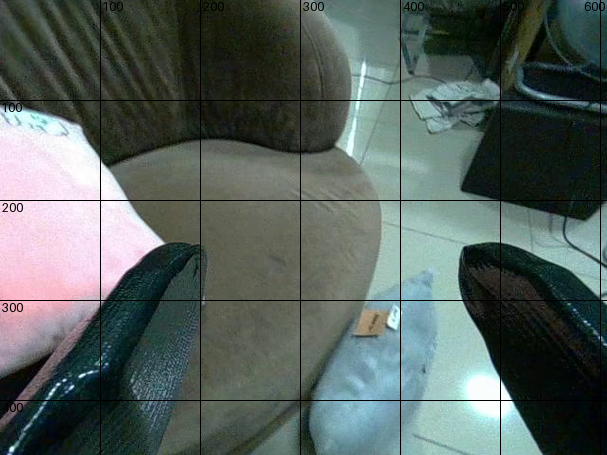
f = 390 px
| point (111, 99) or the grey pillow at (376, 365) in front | The grey pillow at (376, 365). |
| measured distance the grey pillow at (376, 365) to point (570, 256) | 84cm. |
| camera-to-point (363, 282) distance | 55cm. |
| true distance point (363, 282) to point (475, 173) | 75cm. |
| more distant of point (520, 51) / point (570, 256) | Point (520, 51). |
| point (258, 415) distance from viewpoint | 43cm. |
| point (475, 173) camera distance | 113cm. |
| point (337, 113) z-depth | 68cm. |
